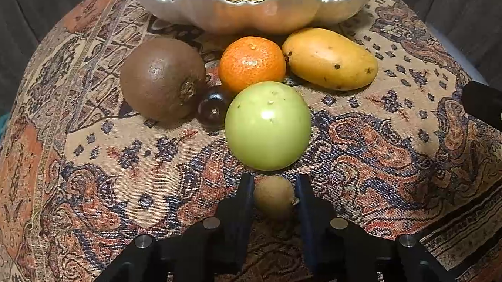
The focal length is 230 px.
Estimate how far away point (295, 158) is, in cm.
11.8
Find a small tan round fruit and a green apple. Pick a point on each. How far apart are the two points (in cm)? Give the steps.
Small tan round fruit: at (273, 196), depth ≈ 10.5 cm
Green apple: at (268, 125), depth ≈ 10.8 cm
Gap in the image plane ≈ 3.4 cm
Depth gap = 10.8 - 10.5 = 0.3 cm
Distance = sqrt(gap in the image plane^2 + depth gap^2) = sqrt(3.4^2 + 0.3^2) = 3.4 cm
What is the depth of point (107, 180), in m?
0.117
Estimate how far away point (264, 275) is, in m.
0.099
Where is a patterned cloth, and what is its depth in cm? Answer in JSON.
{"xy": [388, 138], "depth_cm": 14.7}
